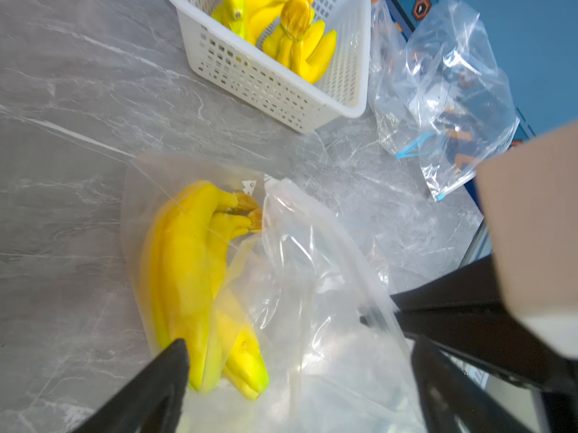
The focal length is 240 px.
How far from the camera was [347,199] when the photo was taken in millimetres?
407

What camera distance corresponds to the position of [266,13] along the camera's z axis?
38.5cm

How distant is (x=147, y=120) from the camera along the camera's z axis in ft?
0.98

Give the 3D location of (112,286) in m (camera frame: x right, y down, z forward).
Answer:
(-0.161, 0.060, 0.236)

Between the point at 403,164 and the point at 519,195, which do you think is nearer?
the point at 519,195

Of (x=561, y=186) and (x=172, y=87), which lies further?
(x=172, y=87)

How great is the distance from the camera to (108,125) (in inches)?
10.95

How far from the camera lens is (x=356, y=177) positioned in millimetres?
433

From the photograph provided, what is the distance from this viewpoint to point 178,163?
0.30 metres

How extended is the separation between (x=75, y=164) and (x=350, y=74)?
36.8 centimetres

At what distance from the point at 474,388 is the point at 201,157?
0.32 metres

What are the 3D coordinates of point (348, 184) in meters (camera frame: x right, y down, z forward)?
(0.105, -0.052, 0.419)

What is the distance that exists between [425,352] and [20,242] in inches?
12.03

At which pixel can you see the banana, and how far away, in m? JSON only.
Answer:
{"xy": [187, 270], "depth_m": 0.188}

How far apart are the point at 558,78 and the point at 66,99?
82.6 centimetres

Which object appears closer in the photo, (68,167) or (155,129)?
(68,167)

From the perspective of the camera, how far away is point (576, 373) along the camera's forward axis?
7.3cm

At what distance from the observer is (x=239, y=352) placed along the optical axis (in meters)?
0.20
